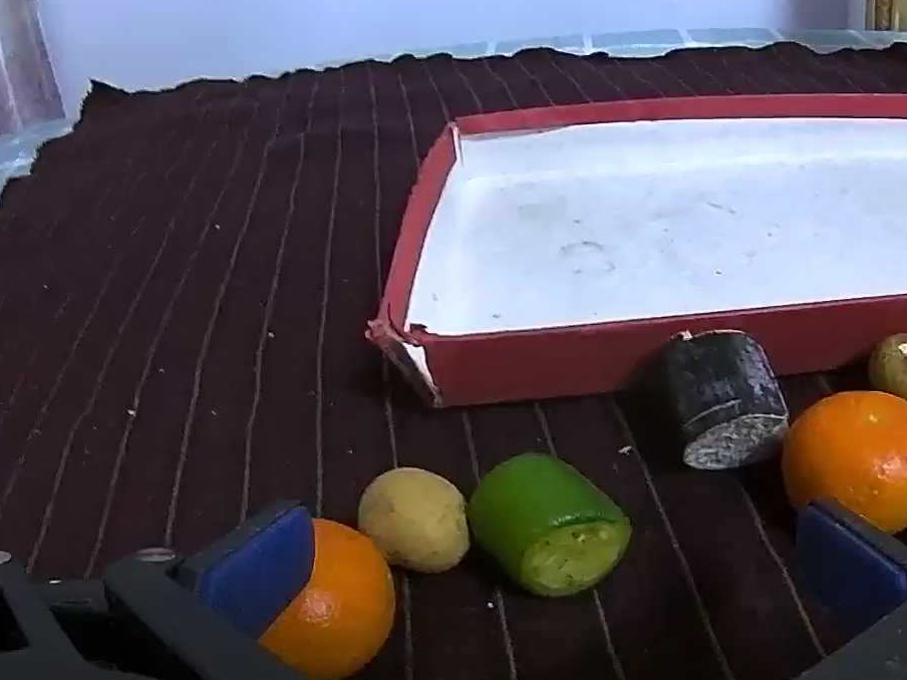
Suppose a fan blew on the dark striped cloth @ (132, 358) from the side that faces away from the centre of the picture. Which way would it get pushed, right or left?
1: right
2: left
Answer:
1
If the camera turned toward the dark striped cloth @ (132, 358) and badly overshot, from which edge of the view would the dark striped cloth @ (132, 358) leave, left or right?
1: left
2: right
Answer:
2
